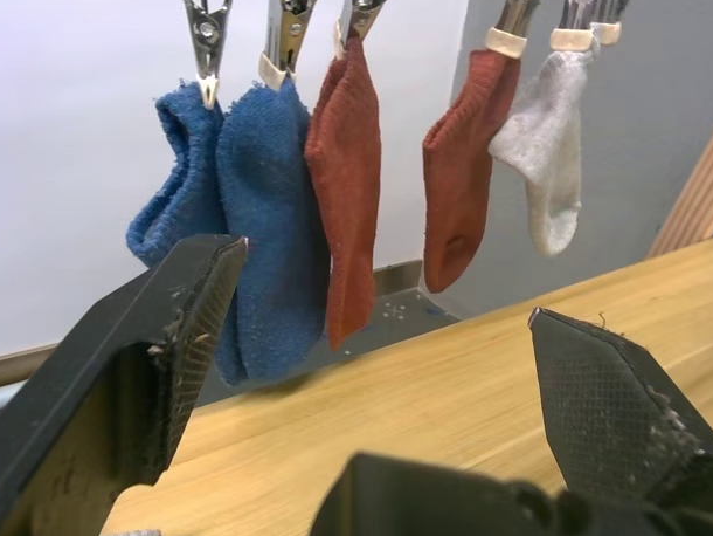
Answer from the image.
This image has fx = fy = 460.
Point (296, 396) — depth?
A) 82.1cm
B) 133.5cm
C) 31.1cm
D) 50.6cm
C

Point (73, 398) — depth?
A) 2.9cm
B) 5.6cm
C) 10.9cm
B

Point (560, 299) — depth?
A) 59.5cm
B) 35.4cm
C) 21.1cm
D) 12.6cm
B

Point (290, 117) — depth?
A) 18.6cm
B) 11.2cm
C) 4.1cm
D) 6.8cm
A

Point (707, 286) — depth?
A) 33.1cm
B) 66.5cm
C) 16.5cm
A

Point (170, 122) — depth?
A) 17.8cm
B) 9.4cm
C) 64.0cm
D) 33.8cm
A

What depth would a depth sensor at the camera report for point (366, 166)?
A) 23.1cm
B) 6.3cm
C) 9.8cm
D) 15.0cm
A

